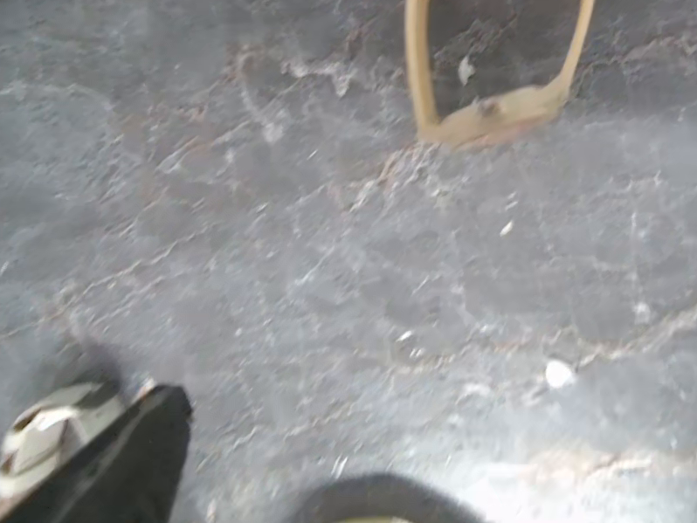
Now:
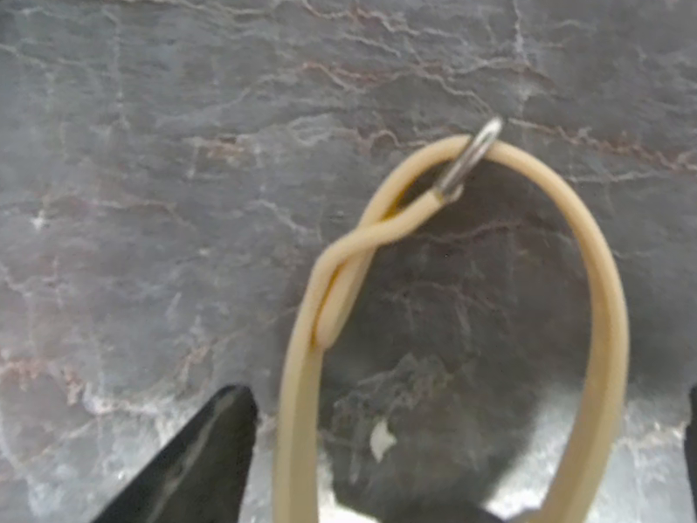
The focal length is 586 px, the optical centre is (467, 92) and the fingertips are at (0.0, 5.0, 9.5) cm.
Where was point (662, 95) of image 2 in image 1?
out of view
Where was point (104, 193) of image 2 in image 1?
out of view
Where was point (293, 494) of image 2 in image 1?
[419, 73]
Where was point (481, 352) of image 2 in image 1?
[520, 13]
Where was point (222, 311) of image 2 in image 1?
[364, 6]
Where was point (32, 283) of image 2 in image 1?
[256, 4]
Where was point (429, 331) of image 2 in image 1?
[487, 4]
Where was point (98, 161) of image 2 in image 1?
out of view
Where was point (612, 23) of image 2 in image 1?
out of view
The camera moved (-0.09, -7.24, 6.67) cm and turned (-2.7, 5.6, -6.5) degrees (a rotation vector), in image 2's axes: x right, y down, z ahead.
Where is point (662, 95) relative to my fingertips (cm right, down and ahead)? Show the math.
Match in image 1: out of view, so can't triangulate
Estimated depth: about 10.3 cm
Right of the camera = (x - centre x) * depth / focal length = (662 - 467) * 10.3 / 586 = 3.4 cm
Down from the camera = (y - centre y) * depth / focal length = (95 - 92) * 10.3 / 586 = 0.1 cm
From the fingertips = (right, down, depth) - fingertips = (3.4, 0.1, 10.3) - (0.0, 5.0, 9.5) = (3.4, -4.9, 0.8) cm
Between the fingers? no
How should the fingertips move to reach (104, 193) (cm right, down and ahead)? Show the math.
Match in image 1: out of view, so can't triangulate
Estimated depth: about 10.2 cm
Right of the camera: about -6.3 cm
Down from the camera: about 1.6 cm
From the fingertips = (right, down, depth) - fingertips = (-6.3, 1.6, 10.2) - (0.0, 5.0, 9.5) = (-6.3, -3.4, 0.7) cm
Between the fingers? no
